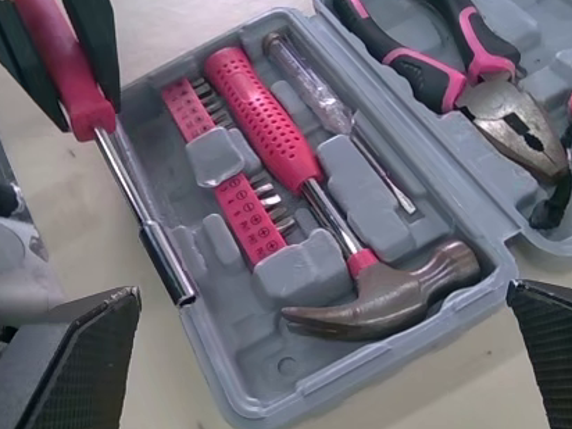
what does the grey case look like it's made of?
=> hard plastic
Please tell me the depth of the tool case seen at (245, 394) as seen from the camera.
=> about 19.2 centimetres
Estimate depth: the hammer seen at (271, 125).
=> about 25.8 centimetres
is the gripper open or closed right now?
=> open
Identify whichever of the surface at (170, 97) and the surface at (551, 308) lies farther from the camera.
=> the surface at (170, 97)
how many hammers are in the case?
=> There is one hammer.
